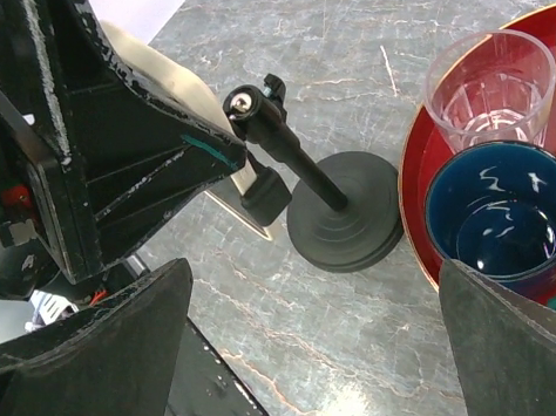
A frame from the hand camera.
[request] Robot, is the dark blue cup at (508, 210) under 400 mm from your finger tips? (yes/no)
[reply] Yes.
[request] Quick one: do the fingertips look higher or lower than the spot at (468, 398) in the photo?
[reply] Higher.
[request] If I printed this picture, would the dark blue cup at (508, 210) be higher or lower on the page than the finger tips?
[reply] Higher.
